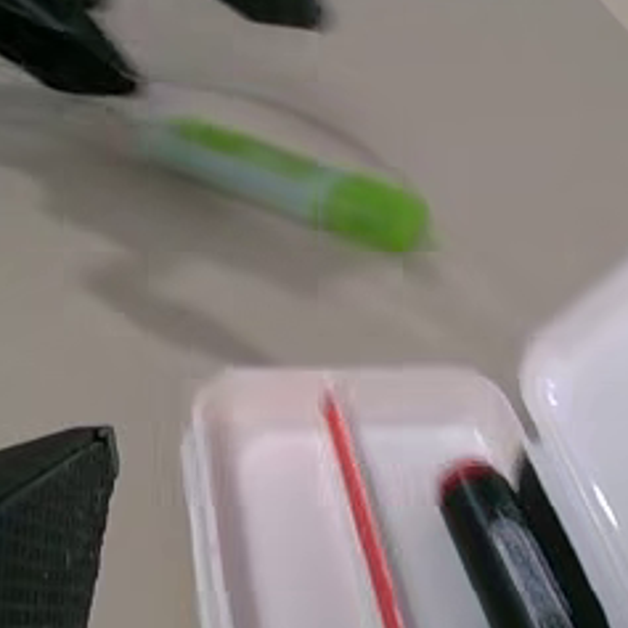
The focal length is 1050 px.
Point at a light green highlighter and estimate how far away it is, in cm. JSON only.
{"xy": [377, 213], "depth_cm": 37.4}
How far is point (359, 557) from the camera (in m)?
0.27
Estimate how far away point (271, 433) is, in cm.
29.7
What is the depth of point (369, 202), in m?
0.38
